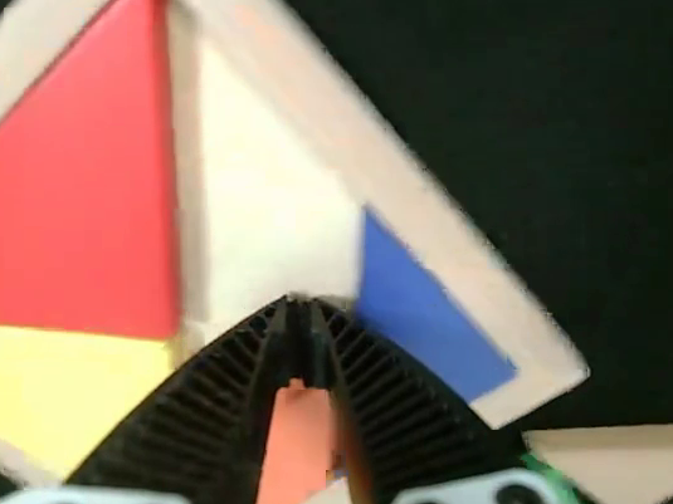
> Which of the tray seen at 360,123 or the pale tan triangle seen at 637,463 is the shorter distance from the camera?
The tray
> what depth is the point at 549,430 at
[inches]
5.3 in
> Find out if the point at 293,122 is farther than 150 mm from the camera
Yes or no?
No
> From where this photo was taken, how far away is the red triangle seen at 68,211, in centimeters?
11.4 cm
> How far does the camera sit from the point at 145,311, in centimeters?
12.3 cm
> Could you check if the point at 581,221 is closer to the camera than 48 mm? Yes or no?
No
